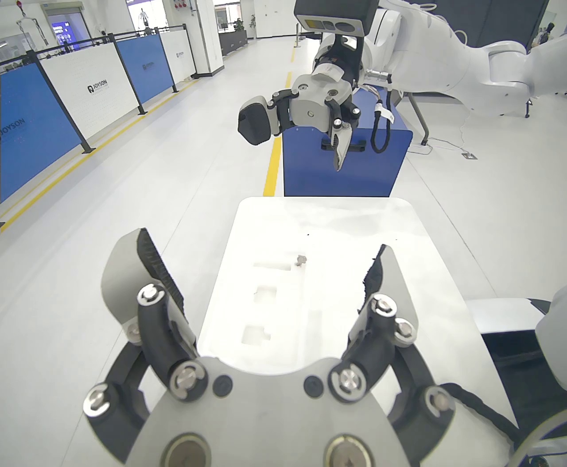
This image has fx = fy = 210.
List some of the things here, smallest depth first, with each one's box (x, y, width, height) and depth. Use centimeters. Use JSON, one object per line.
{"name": "blue barrier panel", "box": [282, 90, 130, 107], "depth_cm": 78.4}
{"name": "white barrier panel", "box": [41, 44, 97, 94], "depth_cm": 273.2}
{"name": "blue barrier panel", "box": [117, 35, 57, 68], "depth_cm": 359.1}
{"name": "white barrier panel", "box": [160, 30, 36, 53], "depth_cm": 455.5}
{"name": "green potted plant", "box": [233, 18, 12, 13], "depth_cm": 581.9}

